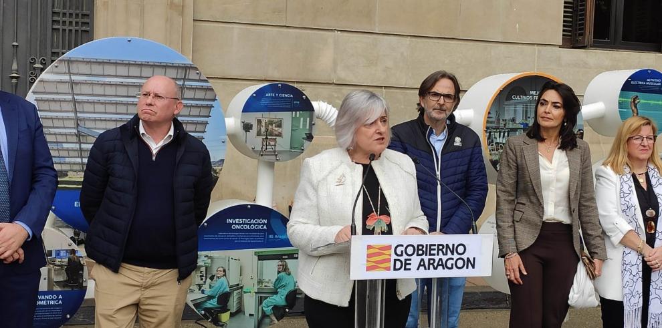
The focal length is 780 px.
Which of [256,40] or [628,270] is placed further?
[256,40]

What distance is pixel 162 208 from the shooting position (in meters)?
3.83

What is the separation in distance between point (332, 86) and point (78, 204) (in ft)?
11.8

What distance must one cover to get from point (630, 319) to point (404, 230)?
1.92m

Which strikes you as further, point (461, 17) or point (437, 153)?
point (461, 17)

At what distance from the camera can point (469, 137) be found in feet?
15.0

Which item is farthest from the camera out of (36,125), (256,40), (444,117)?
(256,40)

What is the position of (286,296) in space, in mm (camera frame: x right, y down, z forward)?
(-298, 888, 5262)

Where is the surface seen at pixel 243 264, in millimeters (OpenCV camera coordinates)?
(-571, 656, 5133)

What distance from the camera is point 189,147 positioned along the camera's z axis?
3988 millimetres

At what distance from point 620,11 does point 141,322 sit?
7.15 metres

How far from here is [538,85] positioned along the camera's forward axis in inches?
216

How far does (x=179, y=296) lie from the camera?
3.99 metres

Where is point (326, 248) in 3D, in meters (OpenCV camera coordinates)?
(-0.02, 0.36, 3.33)

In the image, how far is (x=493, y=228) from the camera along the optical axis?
5793 millimetres

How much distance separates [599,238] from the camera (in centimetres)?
443

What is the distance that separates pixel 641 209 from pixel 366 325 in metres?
2.16

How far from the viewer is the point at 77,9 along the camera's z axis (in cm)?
710

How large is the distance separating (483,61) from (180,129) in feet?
16.5

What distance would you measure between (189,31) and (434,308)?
4430 millimetres

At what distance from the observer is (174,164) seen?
389cm

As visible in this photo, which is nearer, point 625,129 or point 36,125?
point 36,125

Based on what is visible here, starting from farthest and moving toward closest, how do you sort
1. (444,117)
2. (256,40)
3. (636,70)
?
(256,40) > (636,70) > (444,117)
